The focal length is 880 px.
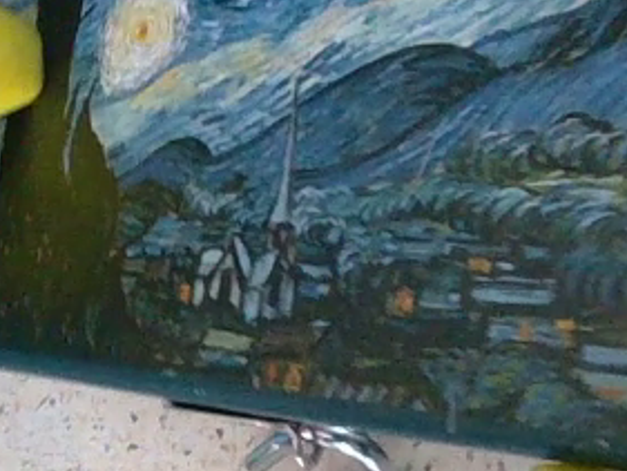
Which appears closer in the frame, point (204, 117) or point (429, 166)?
point (429, 166)

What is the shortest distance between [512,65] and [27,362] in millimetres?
91

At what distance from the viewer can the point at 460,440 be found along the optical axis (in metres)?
0.096

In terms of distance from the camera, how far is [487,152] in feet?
0.330

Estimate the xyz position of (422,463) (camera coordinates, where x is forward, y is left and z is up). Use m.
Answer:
(0.180, -0.021, -0.045)

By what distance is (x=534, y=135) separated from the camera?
0.098 meters

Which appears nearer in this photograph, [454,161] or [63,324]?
[454,161]

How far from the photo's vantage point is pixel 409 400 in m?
0.099

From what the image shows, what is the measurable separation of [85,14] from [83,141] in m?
0.027

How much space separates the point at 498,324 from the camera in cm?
9.5

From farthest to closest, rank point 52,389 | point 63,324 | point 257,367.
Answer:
point 52,389 → point 63,324 → point 257,367

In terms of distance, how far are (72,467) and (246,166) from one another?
15.1 centimetres

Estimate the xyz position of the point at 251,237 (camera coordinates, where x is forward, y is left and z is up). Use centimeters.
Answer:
(11.9, 0.9, 0.0)

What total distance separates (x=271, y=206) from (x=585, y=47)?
4.4cm

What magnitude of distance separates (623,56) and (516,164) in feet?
0.051

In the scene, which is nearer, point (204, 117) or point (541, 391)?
point (541, 391)

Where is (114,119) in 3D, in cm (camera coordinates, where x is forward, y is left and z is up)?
(14.5, 3.4, 2.0)

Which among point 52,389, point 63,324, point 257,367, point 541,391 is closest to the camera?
point 541,391

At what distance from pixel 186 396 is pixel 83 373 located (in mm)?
22

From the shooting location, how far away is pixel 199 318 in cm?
12.1

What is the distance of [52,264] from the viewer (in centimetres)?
14.5

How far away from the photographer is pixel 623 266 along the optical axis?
8.9cm

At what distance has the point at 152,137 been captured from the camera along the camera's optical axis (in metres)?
0.137
